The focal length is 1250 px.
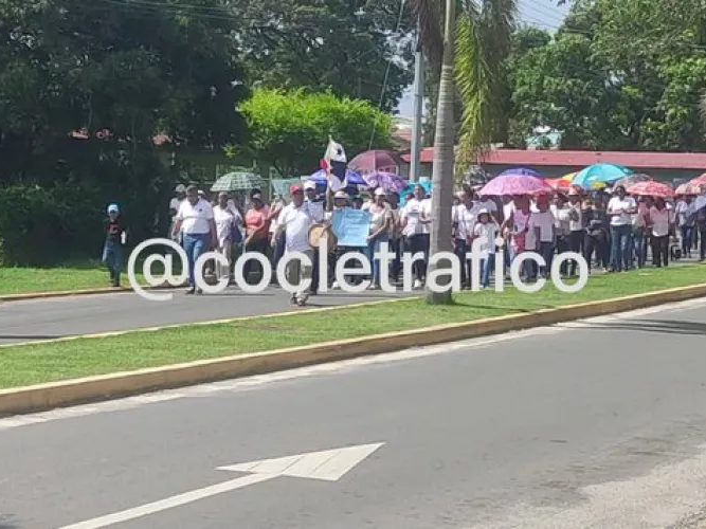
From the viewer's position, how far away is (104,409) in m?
10.2

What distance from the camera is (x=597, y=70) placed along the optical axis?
177 ft

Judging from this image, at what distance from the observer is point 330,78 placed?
183ft

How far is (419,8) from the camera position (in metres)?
17.8

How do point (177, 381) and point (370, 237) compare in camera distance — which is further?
point (370, 237)

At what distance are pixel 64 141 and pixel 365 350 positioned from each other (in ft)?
62.6

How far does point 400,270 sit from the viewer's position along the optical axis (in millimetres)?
22325

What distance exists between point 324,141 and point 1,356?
35461 millimetres

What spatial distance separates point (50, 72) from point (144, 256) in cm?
475

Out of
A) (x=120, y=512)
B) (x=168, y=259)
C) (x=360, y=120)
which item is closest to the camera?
(x=120, y=512)

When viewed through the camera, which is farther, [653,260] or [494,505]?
[653,260]

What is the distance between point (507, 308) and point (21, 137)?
57.0ft

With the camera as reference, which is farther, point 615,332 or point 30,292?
point 30,292

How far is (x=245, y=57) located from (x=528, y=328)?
3890cm

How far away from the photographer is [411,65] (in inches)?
2195

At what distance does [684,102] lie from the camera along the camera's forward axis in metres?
52.4

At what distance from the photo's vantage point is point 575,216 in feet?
80.5

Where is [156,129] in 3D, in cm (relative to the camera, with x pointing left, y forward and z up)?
(479, 3050, 328)

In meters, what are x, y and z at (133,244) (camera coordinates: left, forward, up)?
(5.37, 30.71, 0.48)

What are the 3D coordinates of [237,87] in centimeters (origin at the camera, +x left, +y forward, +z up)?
(303, 3295, 466)

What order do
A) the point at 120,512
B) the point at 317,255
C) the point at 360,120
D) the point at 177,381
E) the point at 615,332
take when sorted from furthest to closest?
the point at 360,120
the point at 317,255
the point at 615,332
the point at 177,381
the point at 120,512

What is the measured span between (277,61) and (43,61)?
2658 cm

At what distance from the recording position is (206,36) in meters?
31.1
